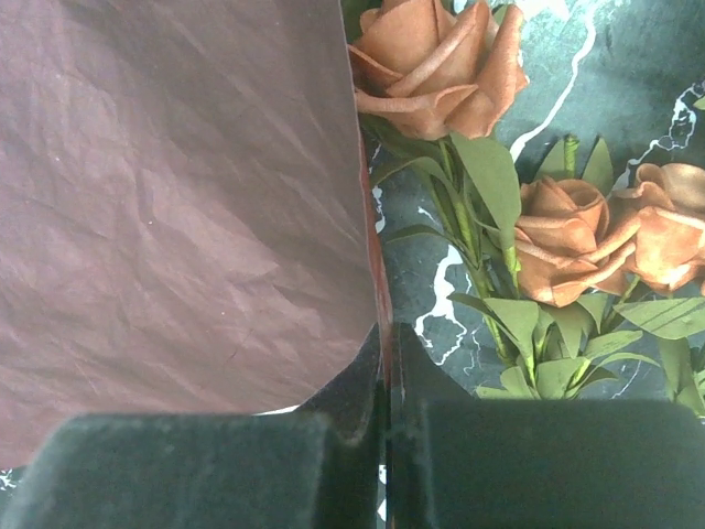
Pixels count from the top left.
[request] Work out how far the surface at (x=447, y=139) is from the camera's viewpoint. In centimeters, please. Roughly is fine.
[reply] Depth: 13 cm.
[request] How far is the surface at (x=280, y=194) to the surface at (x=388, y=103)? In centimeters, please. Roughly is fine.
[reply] I get 9 cm.
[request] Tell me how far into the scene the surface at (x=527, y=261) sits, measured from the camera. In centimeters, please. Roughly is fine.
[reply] The depth is 15 cm.
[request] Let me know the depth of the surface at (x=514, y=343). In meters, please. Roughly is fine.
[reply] Its depth is about 0.18 m.
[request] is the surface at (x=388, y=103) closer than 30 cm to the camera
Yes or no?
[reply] yes
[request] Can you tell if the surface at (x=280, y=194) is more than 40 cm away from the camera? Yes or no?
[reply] no
